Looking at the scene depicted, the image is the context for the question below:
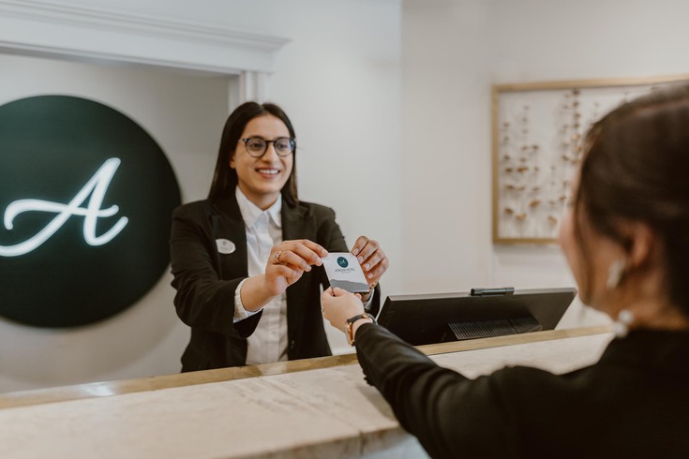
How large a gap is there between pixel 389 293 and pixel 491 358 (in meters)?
2.45

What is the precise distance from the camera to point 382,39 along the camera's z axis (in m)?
3.72

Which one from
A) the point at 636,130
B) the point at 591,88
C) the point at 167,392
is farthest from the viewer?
the point at 591,88

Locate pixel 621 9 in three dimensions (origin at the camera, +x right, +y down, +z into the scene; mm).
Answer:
(1596, -1264, 3610)

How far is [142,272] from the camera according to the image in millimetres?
4034

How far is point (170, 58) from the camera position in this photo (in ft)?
9.96

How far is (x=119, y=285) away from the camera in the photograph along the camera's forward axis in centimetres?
396

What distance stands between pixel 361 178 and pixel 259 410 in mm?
2744

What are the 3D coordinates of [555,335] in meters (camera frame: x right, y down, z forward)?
(0.56, 0.28, 1.67)

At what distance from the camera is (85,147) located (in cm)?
382

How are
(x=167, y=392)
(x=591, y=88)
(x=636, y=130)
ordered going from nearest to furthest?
(x=636, y=130) < (x=167, y=392) < (x=591, y=88)

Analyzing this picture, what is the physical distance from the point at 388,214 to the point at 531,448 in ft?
9.98

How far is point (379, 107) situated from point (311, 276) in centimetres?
184

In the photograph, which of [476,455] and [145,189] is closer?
[476,455]

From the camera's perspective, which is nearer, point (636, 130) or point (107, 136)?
point (636, 130)

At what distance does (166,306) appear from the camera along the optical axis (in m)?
4.19

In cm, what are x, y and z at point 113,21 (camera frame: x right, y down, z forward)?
(-105, -95, 287)

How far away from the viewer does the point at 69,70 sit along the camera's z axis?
151 inches

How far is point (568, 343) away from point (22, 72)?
11.3ft

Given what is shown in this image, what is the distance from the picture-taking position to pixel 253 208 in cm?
220

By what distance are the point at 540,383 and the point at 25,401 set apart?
836 millimetres

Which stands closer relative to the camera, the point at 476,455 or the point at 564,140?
the point at 476,455

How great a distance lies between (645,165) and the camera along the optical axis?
0.69 meters
